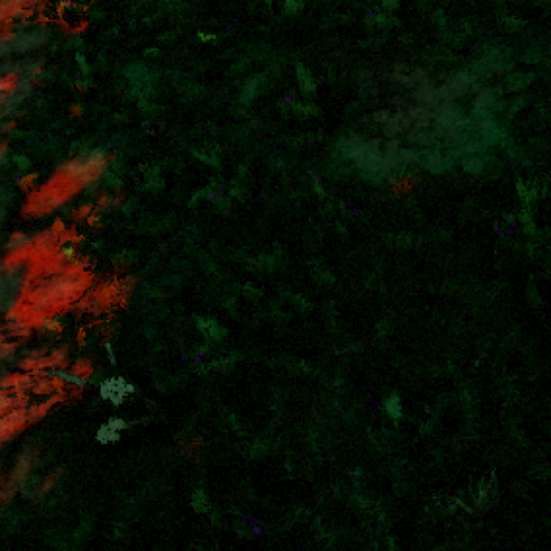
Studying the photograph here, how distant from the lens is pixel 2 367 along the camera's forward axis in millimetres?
5530

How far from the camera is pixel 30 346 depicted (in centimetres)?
556

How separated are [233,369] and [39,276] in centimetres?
254

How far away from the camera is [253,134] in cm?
559

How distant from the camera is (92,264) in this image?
18.3 ft

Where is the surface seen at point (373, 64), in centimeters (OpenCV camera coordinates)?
(89, -188, 541)

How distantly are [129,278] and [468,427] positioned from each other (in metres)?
3.04

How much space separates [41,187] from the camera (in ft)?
22.0

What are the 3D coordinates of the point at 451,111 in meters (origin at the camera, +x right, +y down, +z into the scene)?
(1.40, -1.30, 4.75)

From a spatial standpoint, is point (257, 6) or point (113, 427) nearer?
point (113, 427)

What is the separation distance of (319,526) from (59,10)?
7.11m

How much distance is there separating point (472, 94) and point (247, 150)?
1.99 metres

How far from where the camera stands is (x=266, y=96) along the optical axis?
18.8ft

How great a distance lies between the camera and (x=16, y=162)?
662 cm

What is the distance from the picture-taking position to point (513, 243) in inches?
159

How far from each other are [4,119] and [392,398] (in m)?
5.90

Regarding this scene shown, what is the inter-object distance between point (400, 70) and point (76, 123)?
3699 mm

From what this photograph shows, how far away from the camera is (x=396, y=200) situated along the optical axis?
4549mm

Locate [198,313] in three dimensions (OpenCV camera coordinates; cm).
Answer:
(-54, 27, 471)
